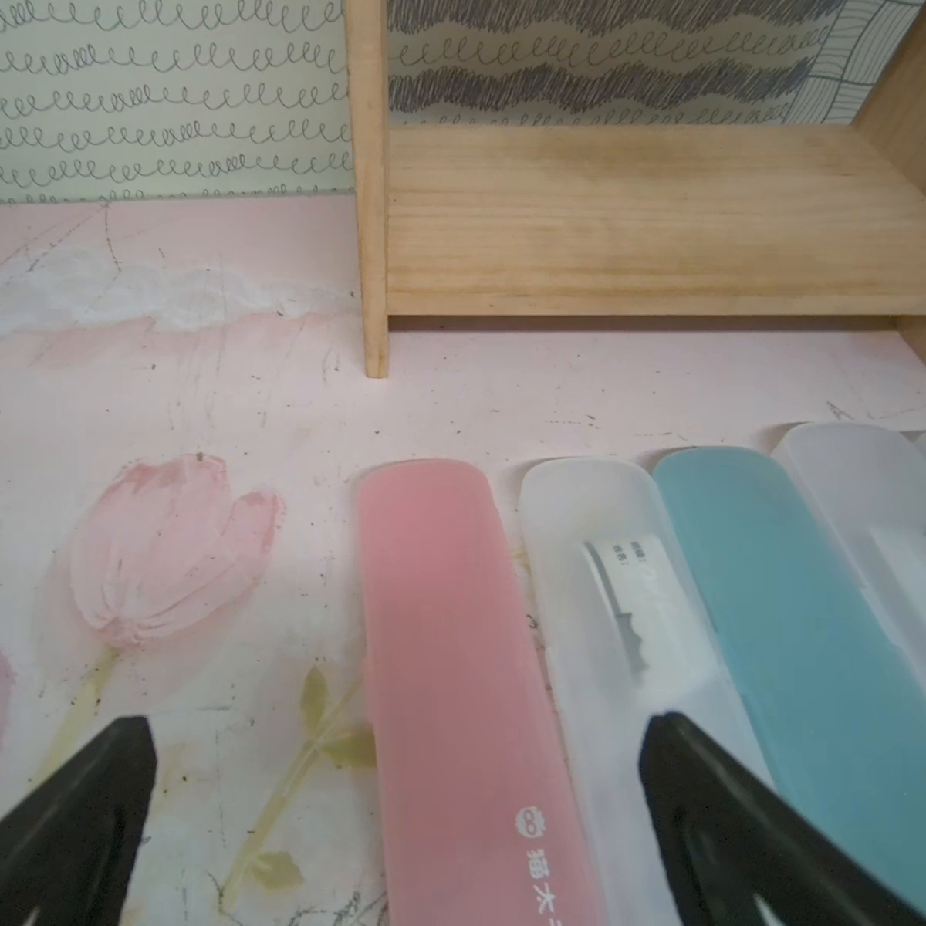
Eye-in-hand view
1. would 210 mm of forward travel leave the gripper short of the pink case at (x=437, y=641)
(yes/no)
no
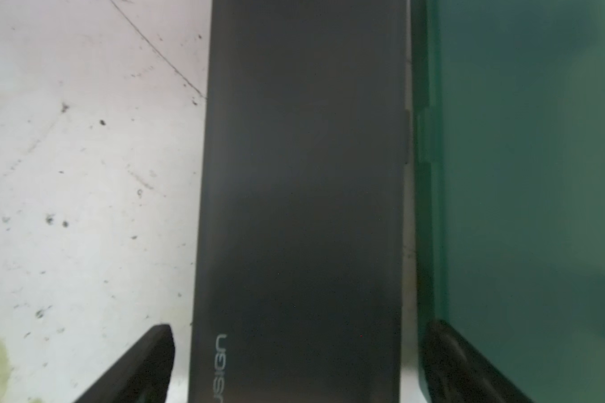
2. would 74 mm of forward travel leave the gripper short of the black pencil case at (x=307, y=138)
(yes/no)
no
